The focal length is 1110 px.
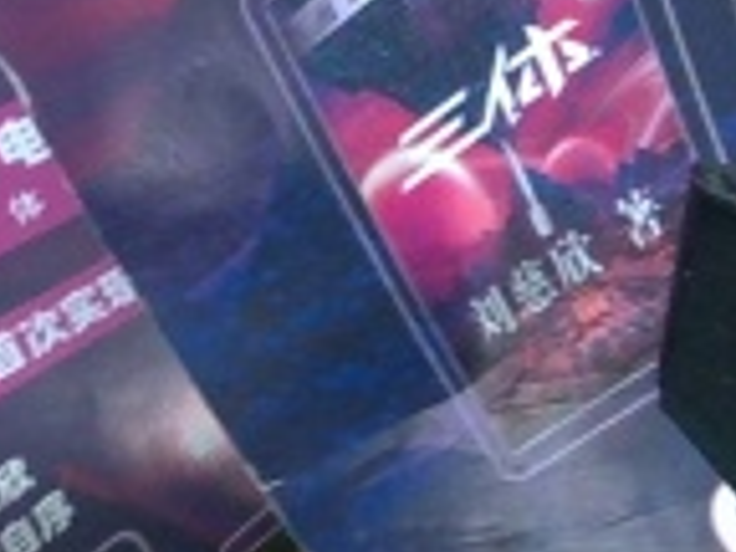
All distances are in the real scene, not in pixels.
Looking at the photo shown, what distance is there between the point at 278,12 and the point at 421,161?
0.02 meters

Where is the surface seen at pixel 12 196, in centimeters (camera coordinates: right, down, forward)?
(-5.3, -1.2, 16.1)

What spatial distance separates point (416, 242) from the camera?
0.12m

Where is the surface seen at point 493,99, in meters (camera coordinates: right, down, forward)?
(0.012, -0.018, 0.116)

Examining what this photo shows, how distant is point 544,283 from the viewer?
12.4cm

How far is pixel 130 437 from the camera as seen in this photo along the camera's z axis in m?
0.15

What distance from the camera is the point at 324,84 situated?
0.358 ft

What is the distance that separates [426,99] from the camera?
0.11 metres

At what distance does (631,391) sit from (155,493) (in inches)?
2.31

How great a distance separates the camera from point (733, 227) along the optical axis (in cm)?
9.4

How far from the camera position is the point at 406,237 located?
11.7cm

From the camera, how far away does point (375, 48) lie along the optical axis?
0.360 feet

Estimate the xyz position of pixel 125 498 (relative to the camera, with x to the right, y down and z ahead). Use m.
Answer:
(-0.031, 0.029, 0.142)

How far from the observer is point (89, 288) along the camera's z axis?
157 millimetres
